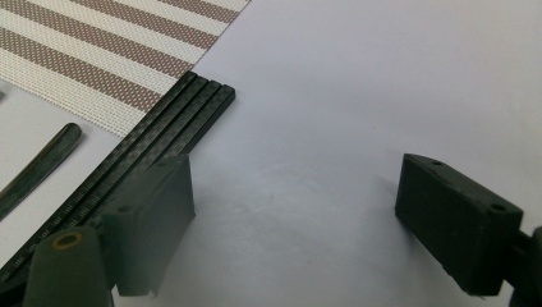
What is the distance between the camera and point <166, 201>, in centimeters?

7.1 centimeters from the camera.

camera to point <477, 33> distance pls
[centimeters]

14.9 centimeters from the camera.

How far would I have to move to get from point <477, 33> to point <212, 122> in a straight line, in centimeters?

Approximately 14.9 centimeters.

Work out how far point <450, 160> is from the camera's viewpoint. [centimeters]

Depth: 11.2 centimeters.

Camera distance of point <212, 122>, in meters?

Maybe 0.118 meters.

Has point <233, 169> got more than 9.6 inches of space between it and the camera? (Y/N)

N.

